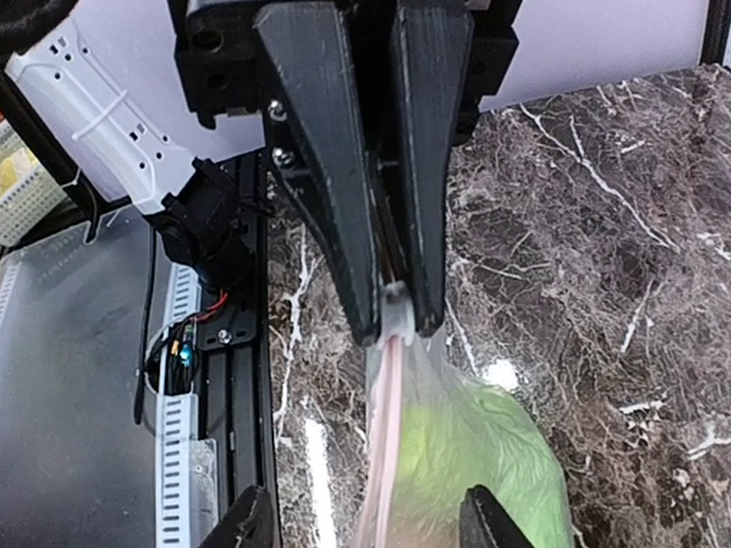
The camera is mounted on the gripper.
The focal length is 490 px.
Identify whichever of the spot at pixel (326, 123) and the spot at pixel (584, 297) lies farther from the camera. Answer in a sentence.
Depth comparison of the spot at pixel (326, 123) and the spot at pixel (584, 297): the farther is the spot at pixel (584, 297).
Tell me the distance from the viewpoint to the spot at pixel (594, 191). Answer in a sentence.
The camera is separated from the spot at pixel (594, 191) by 496 millimeters.
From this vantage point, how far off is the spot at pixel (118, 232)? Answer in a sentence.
In this image, the depth of the spot at pixel (118, 232) is roughly 653 millimeters.
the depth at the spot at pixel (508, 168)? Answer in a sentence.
The distance from the camera to the spot at pixel (508, 168) is 546 millimeters.
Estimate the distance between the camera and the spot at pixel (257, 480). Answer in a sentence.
In this image, the depth of the spot at pixel (257, 480) is roughly 404 millimeters.
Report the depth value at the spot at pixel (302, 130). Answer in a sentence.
Relative to the camera, the spot at pixel (302, 130) sits at a depth of 103 millimeters.
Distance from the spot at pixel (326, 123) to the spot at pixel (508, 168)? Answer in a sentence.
Measured in 3D, the distance from the spot at pixel (508, 168) to the spot at pixel (326, 123) is 485 millimeters.
